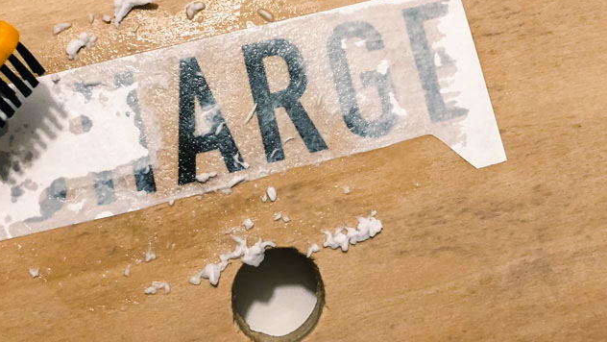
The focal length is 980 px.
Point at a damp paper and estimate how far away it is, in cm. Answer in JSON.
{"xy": [241, 111], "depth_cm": 25.9}
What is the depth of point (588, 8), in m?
0.269
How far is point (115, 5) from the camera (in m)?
0.259
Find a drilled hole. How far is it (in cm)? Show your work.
Location: (278, 298)
Edge pixels: (254, 341), (301, 254)
Span in pixels = sqrt((301 - 254)^2 + (341 - 254)^2) = 99 px
Actual span ≈ 2.8 cm
Depth = focal length * actual span / span in pixels = 980 * 2.8 / 99 = 27.7 cm
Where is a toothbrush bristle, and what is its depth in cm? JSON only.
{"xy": [1, 97], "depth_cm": 24.9}
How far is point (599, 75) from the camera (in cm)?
26.7
